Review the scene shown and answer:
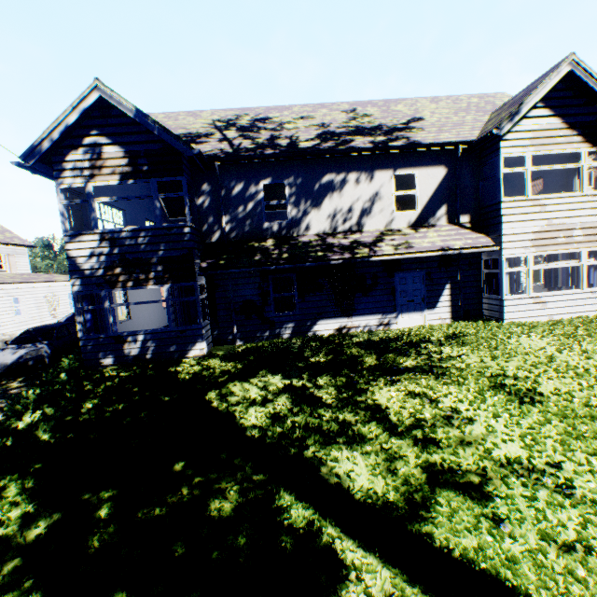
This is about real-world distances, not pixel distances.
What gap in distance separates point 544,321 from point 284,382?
33.2 feet

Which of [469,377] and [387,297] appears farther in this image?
[387,297]

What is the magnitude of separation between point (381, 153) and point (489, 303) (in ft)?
23.4

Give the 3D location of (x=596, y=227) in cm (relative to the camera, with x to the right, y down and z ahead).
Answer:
(1084, -260, 1086)

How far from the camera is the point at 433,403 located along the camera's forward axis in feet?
20.5

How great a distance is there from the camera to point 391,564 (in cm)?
330

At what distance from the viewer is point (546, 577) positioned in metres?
3.13

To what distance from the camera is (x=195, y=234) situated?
10.6m

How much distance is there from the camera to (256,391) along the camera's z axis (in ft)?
23.7

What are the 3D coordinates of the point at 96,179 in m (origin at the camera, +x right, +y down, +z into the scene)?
(-6.61, -3.89, 9.77)

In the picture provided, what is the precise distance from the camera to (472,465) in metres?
4.61

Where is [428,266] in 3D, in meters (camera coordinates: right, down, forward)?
(5.15, -1.27, 11.80)

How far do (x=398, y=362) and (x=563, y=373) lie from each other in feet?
12.4

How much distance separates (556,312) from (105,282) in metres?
16.1

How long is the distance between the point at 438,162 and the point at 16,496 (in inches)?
572

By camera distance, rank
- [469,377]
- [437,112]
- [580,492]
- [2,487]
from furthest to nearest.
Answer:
[437,112] → [469,377] → [2,487] → [580,492]

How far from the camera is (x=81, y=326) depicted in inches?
402

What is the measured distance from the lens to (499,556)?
3326 millimetres

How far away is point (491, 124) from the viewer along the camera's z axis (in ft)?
36.2

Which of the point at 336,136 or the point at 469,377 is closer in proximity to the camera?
the point at 469,377

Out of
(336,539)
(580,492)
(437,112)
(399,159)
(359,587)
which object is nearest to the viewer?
(359,587)

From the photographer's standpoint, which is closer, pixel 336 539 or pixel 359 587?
pixel 359 587

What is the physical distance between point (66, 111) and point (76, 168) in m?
1.59
